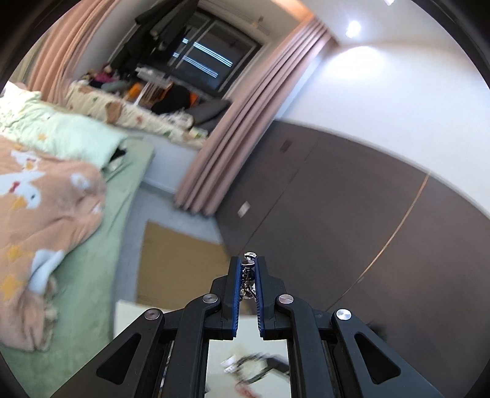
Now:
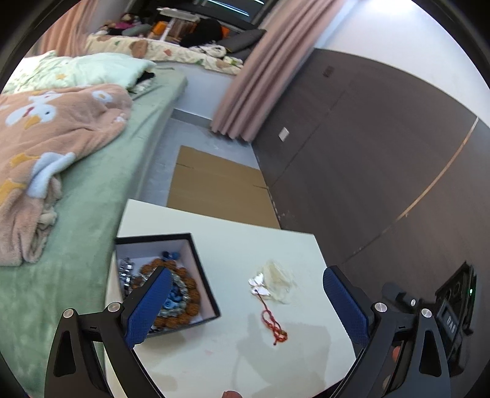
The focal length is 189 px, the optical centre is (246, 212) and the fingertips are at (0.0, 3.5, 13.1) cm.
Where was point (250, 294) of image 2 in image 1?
[224, 373]
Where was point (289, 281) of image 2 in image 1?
[255, 356]
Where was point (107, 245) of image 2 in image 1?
[106, 340]
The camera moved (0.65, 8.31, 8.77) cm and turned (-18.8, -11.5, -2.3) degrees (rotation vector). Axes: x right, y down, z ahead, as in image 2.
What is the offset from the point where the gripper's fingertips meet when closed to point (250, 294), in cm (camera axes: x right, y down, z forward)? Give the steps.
Same point in image 1: (224, 373)
Lens distortion: too large to triangulate
Depth ≈ 28.9 cm
Right of the camera ≈ 0.7 cm
Down from the camera ≈ 13.4 cm
Offset = (right, down, depth) − fingertips = (0.7, 13.4, 28.9) − (0.0, 3.5, 13.1) = (0.7, 9.9, 15.8) cm
Would the fingertips close on that exact spot? no
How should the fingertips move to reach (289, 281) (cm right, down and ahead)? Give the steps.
Same point in image 1: (255, 356)
Lens distortion: too large to triangulate
Depth ≈ 33.9 cm
Right of the camera ≈ 8.3 cm
Down from the camera ≈ 13.1 cm
Offset = (right, down, depth) − fingertips = (8.3, 13.1, 33.9) − (0.0, 3.5, 13.1) = (8.3, 9.6, 20.8) cm
Would the fingertips close on that exact spot? no
